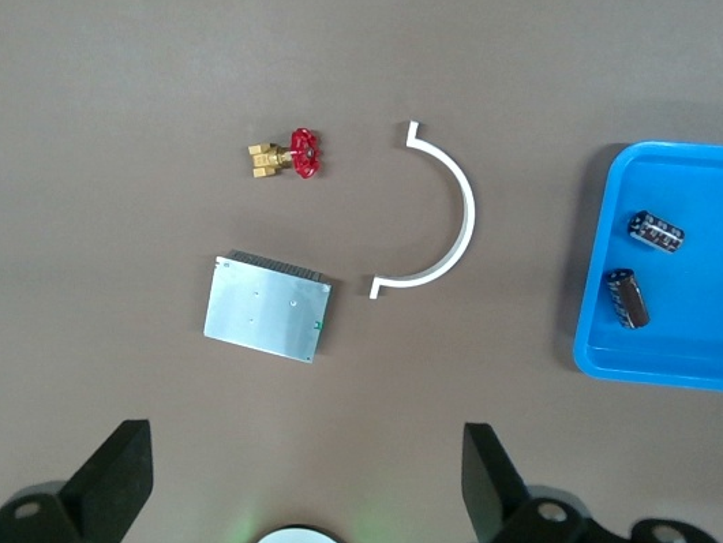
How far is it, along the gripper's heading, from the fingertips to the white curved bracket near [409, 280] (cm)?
42.3 cm.
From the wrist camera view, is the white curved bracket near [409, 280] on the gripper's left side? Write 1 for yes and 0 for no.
0
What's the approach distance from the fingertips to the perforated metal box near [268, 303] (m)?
0.424 m.
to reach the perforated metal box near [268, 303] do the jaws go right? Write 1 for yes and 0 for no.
0
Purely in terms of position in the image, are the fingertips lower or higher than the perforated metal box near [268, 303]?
Lower.
